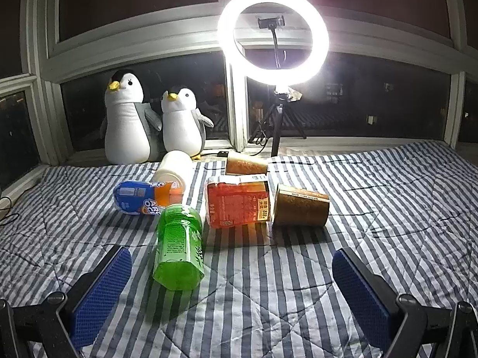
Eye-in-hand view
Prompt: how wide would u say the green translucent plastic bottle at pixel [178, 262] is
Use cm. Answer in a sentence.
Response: The estimated width of the green translucent plastic bottle at pixel [178, 262] is 5.8 cm.

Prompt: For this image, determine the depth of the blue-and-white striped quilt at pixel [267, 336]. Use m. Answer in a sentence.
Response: The blue-and-white striped quilt at pixel [267, 336] appears at a camera distance of 0.219 m.

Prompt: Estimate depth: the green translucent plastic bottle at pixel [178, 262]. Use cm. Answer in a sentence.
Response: The distance from the camera to the green translucent plastic bottle at pixel [178, 262] is 26.2 cm.

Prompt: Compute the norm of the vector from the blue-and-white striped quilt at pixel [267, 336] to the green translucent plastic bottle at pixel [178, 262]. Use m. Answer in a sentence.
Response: As the crow flies, the blue-and-white striped quilt at pixel [267, 336] to the green translucent plastic bottle at pixel [178, 262] is 0.132 m.

